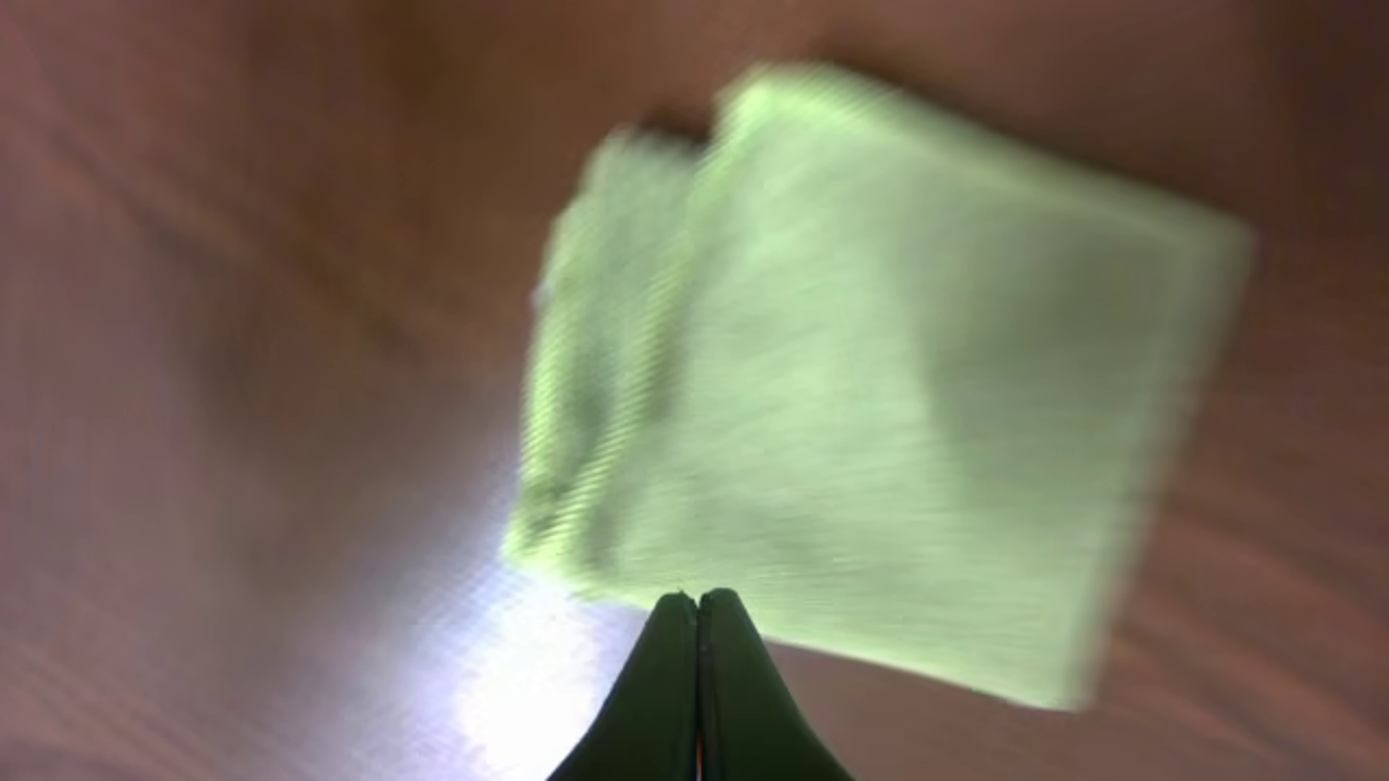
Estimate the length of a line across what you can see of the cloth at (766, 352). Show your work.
True span ≈ 18.2 cm
Endpoints: (545, 269), (1150, 496)
Apparent span = √((1150 − 545)² + (496 − 269)²) = 646 px
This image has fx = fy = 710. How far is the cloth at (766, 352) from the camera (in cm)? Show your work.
Distance from the camera = focal length × true span / apparent span = 710 × 18.2 / 646 = 20.0 cm
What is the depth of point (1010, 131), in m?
0.187
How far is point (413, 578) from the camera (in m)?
0.229
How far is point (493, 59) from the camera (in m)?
0.208
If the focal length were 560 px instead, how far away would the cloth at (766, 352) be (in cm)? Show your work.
Distance from the camera = focal length × true span / apparent span = 560 × 18.2 / 646 = 15.8 cm
